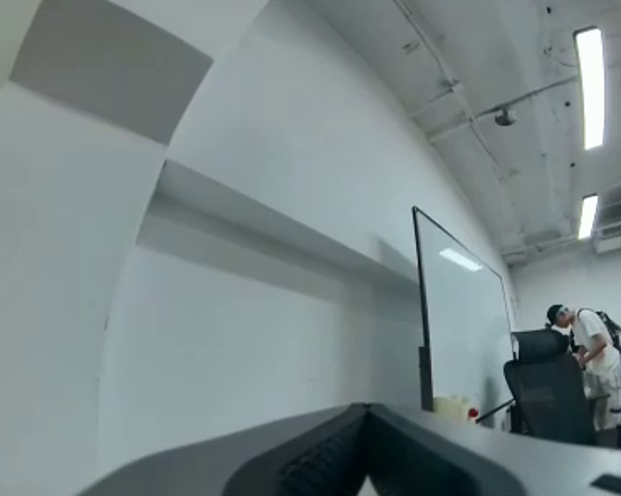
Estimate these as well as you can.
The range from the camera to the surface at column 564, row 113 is 1.69 m.
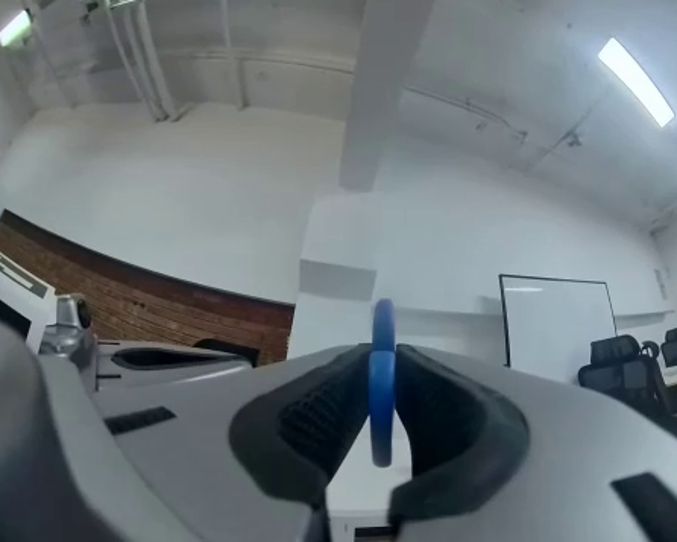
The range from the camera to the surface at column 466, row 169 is 1.77 m.
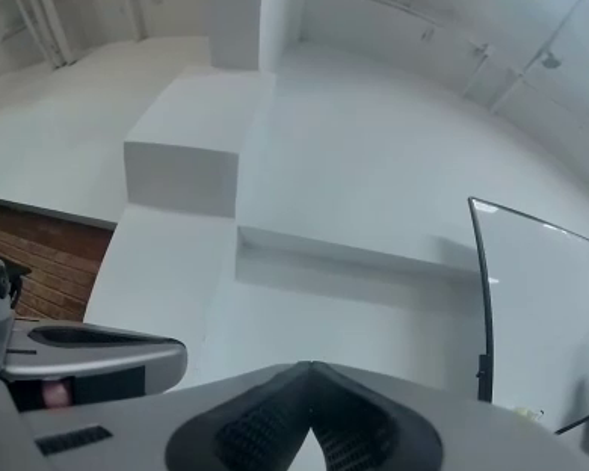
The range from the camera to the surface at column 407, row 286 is 0.86 m.
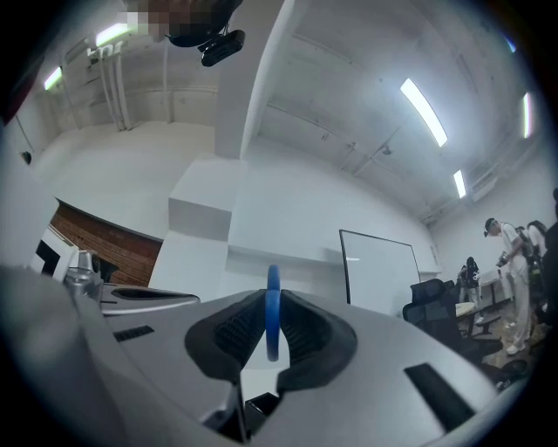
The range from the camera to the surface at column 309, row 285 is 1.02 m.
